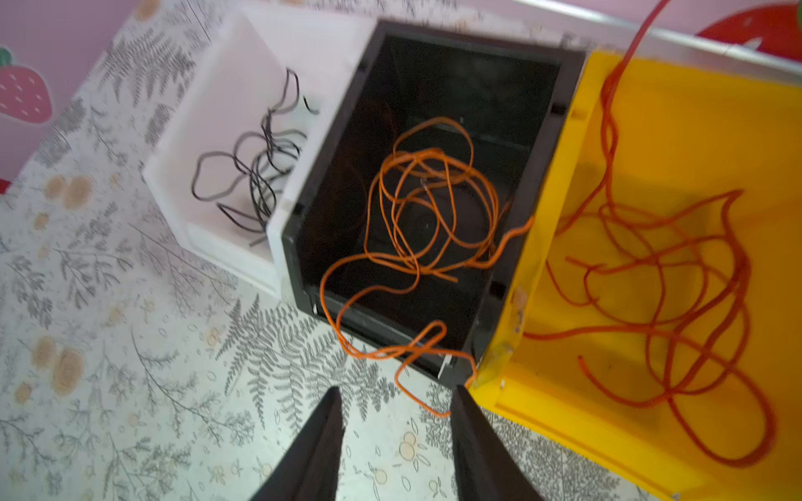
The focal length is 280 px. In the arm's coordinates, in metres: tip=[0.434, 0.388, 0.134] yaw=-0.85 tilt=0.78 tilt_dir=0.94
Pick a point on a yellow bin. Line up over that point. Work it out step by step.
Yellow bin: at (711, 131)
Spot straight below the gripper: (420, 373)
Offset right in the image ≈ 0.152 m
Offset up in the image ≈ 0.110 m
Image right, in the arm's axes = (cos(yaw), sin(yaw)) = (cos(-0.85), sin(-0.85)) = (0.660, -0.751)
Image up, in the arm's axes = (-sin(yaw), cos(yaw)) = (0.751, 0.660)
Move = offset right × image right + offset up × image up = 0.152 × (0.660, -0.751) + 0.110 × (0.751, 0.660) = (0.183, -0.042) m
Goal = tip + move = (0.434, 0.388) + (0.183, -0.042) = (0.617, 0.346) m
Length of the move = √(0.183² + (-0.042)²) = 0.188 m
Lined up before the move (within 0.02 m)? 0.188 ≥ 0.02, so no
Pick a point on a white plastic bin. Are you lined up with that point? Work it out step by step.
White plastic bin: at (268, 37)
Spot straight below the gripper: (420, 373)
Offset right in the image ≈ -0.109 m
Offset up in the image ≈ 0.235 m
Image right, in the arm's axes = (cos(yaw), sin(yaw)) = (cos(-0.85), sin(-0.85)) = (0.660, -0.751)
Image up, in the arm's axes = (-sin(yaw), cos(yaw)) = (0.751, 0.660)
Move = offset right × image right + offset up × image up = -0.109 × (0.660, -0.751) + 0.235 × (0.751, 0.660) = (0.105, 0.237) m
Goal = tip + move = (0.434, 0.388) + (0.105, 0.237) = (0.539, 0.625) m
Length of the move = √(0.105² + 0.237²) = 0.259 m
Lined up (within 0.02 m)? 0.259 ≥ 0.02, so no
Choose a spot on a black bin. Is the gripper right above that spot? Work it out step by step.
Black bin: at (499, 86)
Spot straight below the gripper: (420, 373)
Offset right in the image ≈ 0.057 m
Offset up in the image ≈ 0.156 m
Image right, in the arm's axes = (cos(yaw), sin(yaw)) = (cos(-0.85), sin(-0.85)) = (0.660, -0.751)
Image up, in the arm's axes = (-sin(yaw), cos(yaw)) = (0.751, 0.660)
Move = offset right × image right + offset up × image up = 0.057 × (0.660, -0.751) + 0.156 × (0.751, 0.660) = (0.155, 0.060) m
Goal = tip + move = (0.434, 0.388) + (0.155, 0.060) = (0.589, 0.448) m
Length of the move = √(0.155² + 0.060²) = 0.166 m
Lined up (within 0.02 m)? 0.166 ≥ 0.02, so no
